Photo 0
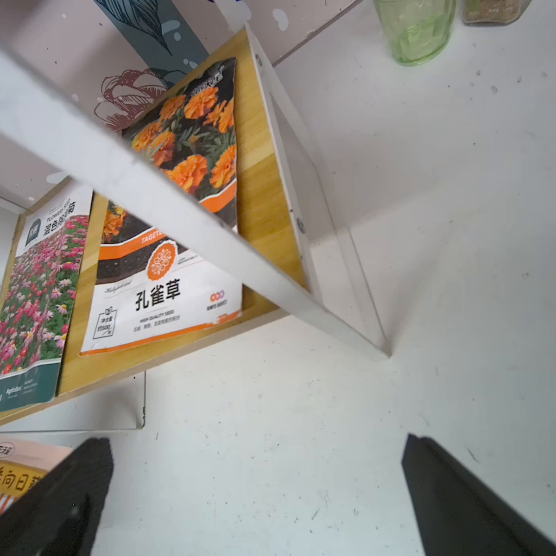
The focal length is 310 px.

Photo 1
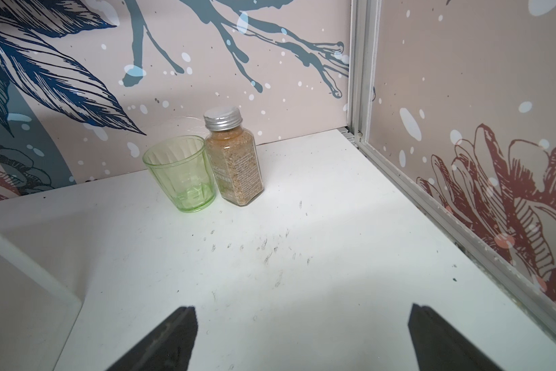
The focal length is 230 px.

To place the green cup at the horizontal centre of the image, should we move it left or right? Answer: Right.
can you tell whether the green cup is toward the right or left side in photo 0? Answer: Right.
